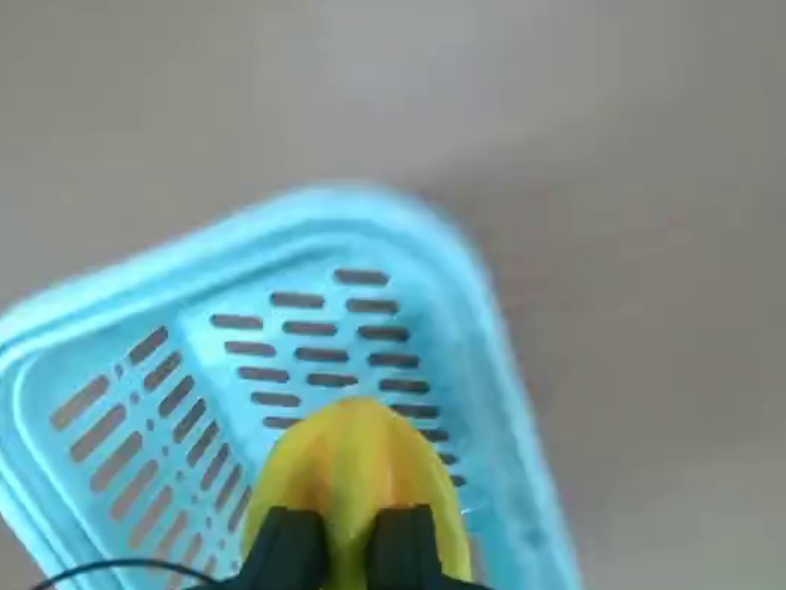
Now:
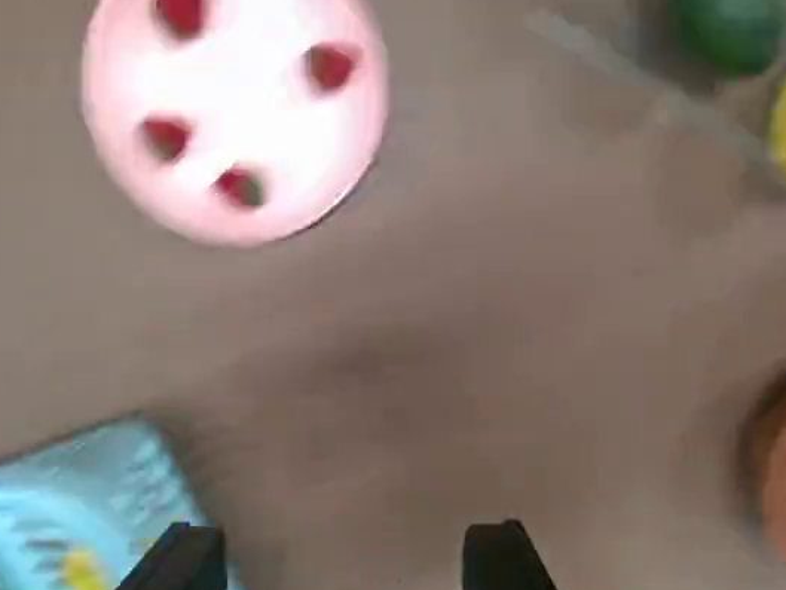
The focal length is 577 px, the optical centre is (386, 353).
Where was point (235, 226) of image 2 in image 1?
out of view
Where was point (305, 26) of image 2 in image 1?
out of view
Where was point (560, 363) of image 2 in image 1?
out of view
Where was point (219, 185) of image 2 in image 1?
out of view
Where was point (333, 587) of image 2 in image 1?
[587, 446]
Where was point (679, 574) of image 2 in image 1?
out of view
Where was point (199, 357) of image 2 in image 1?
[466, 132]
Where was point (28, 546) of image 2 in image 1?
[242, 373]
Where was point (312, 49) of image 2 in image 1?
out of view
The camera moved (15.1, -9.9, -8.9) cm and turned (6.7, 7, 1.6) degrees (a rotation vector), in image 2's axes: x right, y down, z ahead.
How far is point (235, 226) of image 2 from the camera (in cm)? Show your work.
Same point in image 1: out of view, so can't triangulate
Depth ≈ 42.5 cm
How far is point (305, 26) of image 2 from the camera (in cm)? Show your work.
Same point in image 1: out of view, so can't triangulate
Depth ≈ 39.4 cm
